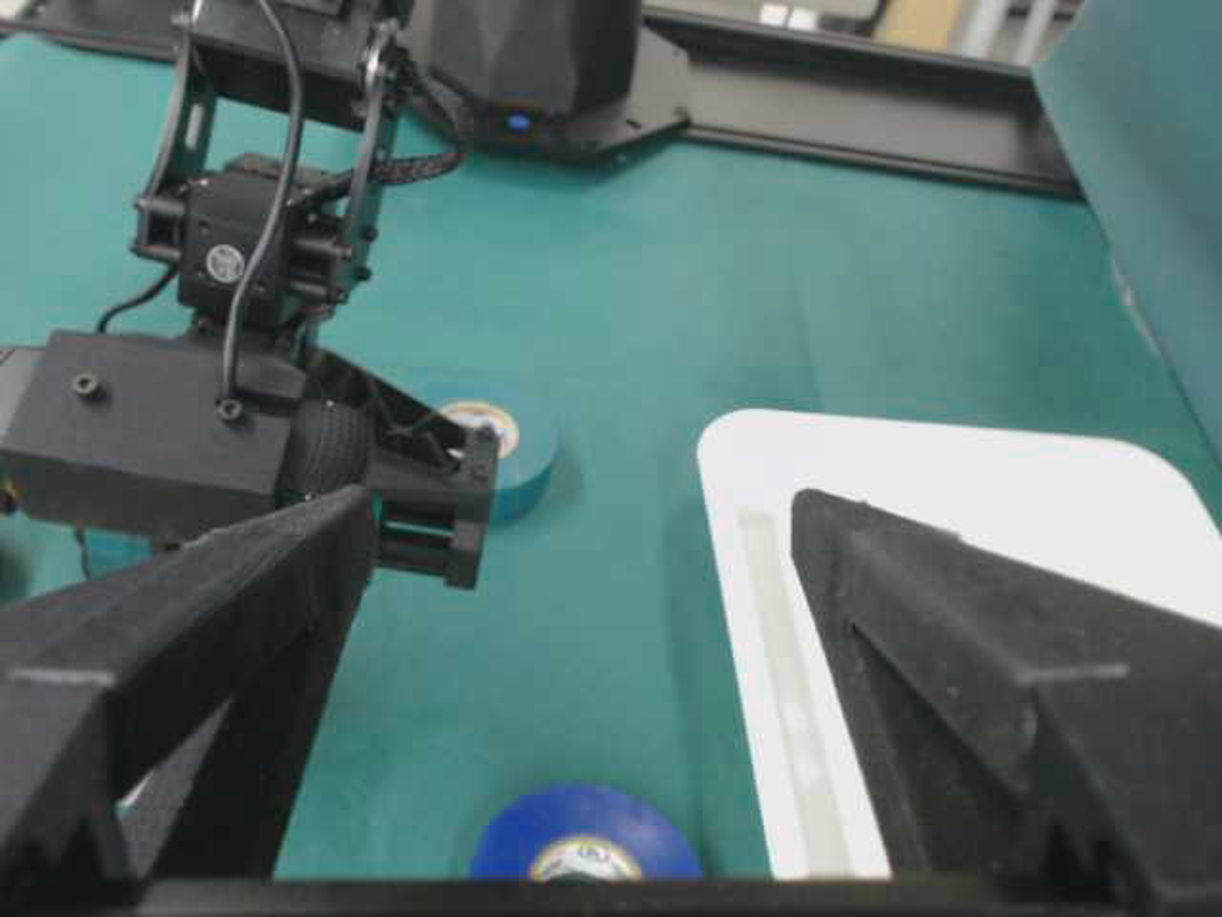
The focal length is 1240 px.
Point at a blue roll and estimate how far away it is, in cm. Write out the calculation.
Pixel: (562, 831)
Opposite edges: (481, 835), (677, 831)
Apparent size = sqrt((677 - 481)**2 + (835 - 831)**2) = 196 px
Real size ~ 6.1 cm
Distance = focal length * real size / apparent size = 1240 * 6.1 / 196 = 38.6 cm
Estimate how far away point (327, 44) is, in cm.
30.6
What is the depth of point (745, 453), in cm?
50.8
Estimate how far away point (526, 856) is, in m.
0.37
